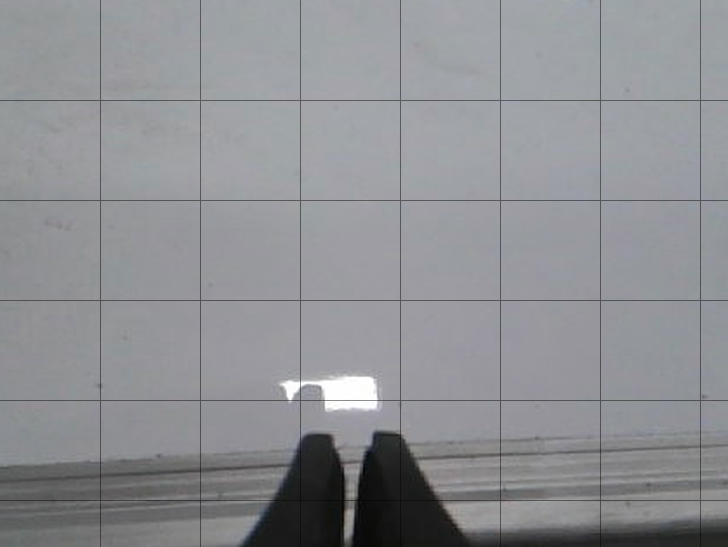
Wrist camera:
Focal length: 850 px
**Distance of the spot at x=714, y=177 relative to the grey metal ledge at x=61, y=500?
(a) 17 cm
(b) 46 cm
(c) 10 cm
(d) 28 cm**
a

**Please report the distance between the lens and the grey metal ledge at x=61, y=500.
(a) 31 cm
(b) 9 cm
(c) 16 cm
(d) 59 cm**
c

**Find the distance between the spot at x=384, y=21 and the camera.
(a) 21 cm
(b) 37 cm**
a

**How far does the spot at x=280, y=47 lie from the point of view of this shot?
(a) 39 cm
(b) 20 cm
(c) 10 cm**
b

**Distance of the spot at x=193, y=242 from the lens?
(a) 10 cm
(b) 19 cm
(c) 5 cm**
b

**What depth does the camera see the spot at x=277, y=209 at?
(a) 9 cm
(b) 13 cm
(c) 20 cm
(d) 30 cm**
c

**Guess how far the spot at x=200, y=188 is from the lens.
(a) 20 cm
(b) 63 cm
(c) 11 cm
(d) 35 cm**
a

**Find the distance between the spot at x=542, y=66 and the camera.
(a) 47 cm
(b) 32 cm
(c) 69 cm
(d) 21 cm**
d

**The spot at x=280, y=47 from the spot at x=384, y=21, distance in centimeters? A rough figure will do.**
3 cm

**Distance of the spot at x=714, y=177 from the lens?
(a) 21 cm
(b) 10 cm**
a

